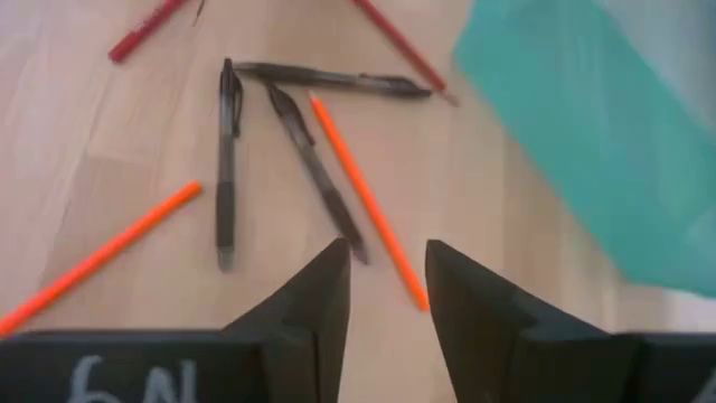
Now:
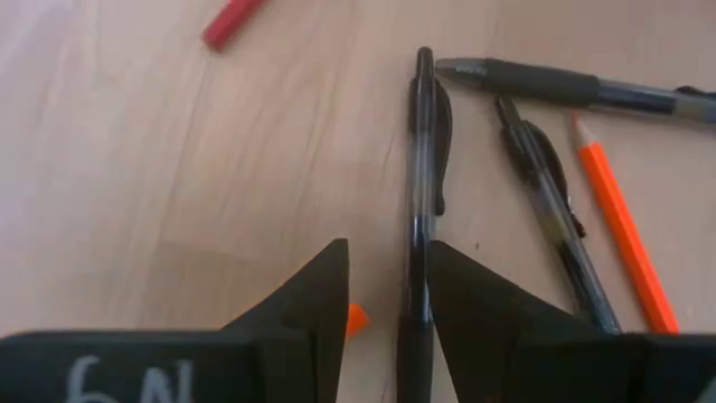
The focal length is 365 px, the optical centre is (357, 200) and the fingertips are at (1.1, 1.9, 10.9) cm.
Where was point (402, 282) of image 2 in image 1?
[218, 168]
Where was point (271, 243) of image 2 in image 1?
[147, 158]
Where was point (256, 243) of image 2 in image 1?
[139, 157]
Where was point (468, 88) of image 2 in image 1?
[251, 76]
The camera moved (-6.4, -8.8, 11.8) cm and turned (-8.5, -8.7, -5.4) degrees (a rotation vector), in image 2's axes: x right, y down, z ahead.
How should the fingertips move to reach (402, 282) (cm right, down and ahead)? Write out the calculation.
Match in image 1: (218, 168)
Lens distortion: small
Corrected for the turn = (218, 168) rotated by (8.5, 8.7, 5.4) degrees = (282, 105)
Disparity in y = 105 - 282 = -177 px
Pixels from centre = 105 - 200 = -95 px
Depth = (focal length * move down - pixels from centre * move ahead) / disparity = (365 * (-8.8) - (-95) * 11.8) / (-177) = (-3212 - (-1121)) / (-177) = -2091 / (-177) = 11.8 cm
Right of the camera = (x - centre x) * depth / focal length = (402 - 357) * 11.8 / 365 = 1.5 cm
Down from the camera = (y - centre y) * depth / focal length = (282 - 200) * 11.8 / 365 = 2.7 cm
From the fingertips = (right, down, depth) - fingertips = (1.5, 2.7, 11.8) - (1.1, 1.9, 10.9) = (0.4, 0.8, 0.9) cm
Is that point where the fingertips would close? maybe
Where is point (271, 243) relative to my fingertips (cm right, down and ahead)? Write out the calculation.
Match in image 1: (147, 158)
Lens distortion: small
Corrected for the turn = (147, 158) rotated by (8.5, 8.7, 5.4) degrees = (217, 90)
Disparity in y = 90 - 243 = -153 px
Pixels from centre = 90 - 200 = -110 px
Depth = (focal length * move down - pixels from centre * move ahead) / disparity = (365 * (-8.8) - (-110) * 11.8) / (-153) = (-3212 - (-1298)) / (-153) = -1914 / (-153) = 12.5 cm
Right of the camera = (x - centre x) * depth / focal length = (271 - 357) * 12.5 / 365 = -2.9 cm
Down from the camera = (y - centre y) * depth / focal length = (243 - 200) * 12.5 / 365 = 1.5 cm
From the fingertips = (right, down, depth) - fingertips = (-2.9, 1.5, 12.5) - (1.1, 1.9, 10.9) = (-4.0, -0.4, 1.6) cm
Is that point where the fingertips would close? no
